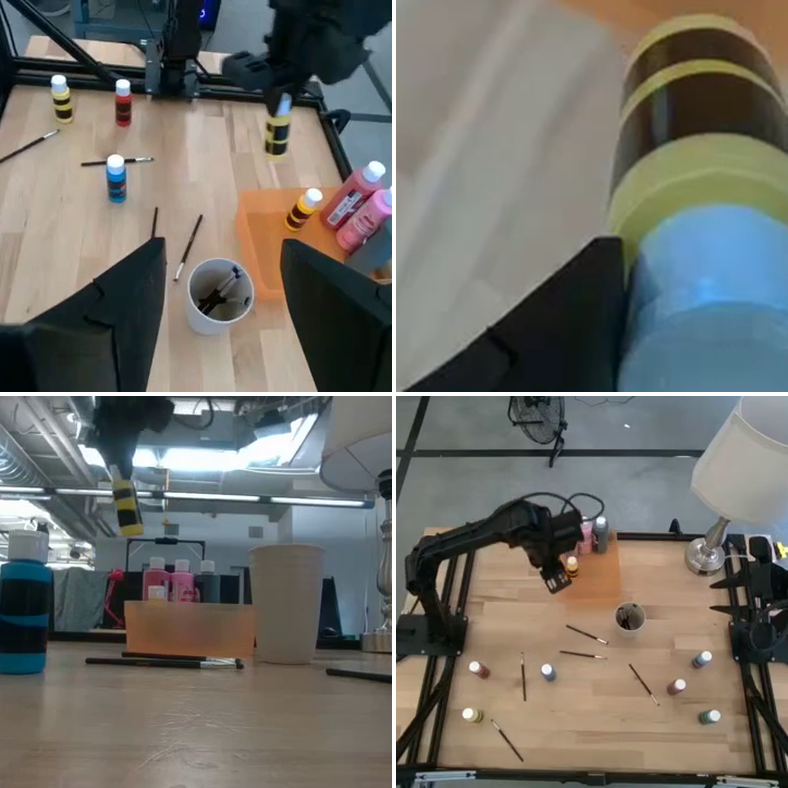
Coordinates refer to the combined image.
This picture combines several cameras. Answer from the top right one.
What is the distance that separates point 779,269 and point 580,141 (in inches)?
10.54

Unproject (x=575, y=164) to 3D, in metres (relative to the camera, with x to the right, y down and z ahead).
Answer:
(-0.007, -0.015, 0.355)

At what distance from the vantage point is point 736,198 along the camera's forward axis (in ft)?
0.335

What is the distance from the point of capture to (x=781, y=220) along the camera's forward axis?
0.331 feet

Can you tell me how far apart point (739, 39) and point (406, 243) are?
10.24 inches

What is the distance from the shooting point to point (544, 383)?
67 millimetres

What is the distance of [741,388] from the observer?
0.086 metres

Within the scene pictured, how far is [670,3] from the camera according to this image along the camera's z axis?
332mm

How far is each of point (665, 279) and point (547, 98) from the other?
268mm

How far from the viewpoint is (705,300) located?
82 millimetres

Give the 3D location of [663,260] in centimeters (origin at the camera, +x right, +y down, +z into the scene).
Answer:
(0.9, 0.8, 9.3)

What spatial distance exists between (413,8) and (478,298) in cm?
13.9

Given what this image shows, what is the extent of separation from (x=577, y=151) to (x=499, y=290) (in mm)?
79

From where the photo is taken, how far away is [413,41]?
35.4 cm

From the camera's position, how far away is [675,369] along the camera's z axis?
0.281 feet

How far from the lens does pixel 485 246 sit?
1.218 feet

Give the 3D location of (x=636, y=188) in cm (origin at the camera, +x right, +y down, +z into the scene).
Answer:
(0.7, -0.1, 10.9)
